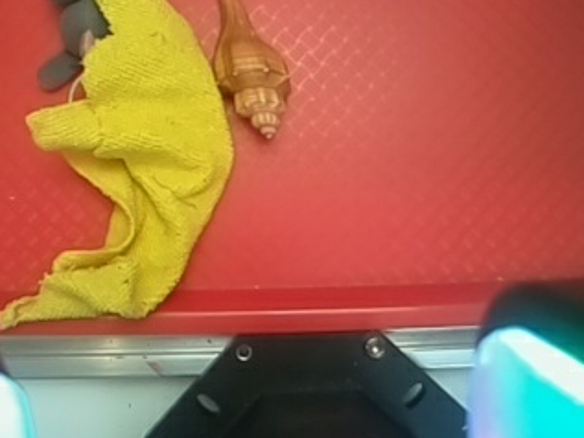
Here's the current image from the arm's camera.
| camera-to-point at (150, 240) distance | 0.275 meters |
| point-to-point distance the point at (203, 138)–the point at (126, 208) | 0.047 meters |
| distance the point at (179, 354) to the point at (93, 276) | 0.062 meters |
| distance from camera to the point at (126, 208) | 0.273 meters |
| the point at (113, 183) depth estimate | 0.274 meters |
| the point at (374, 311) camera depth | 0.284 meters |
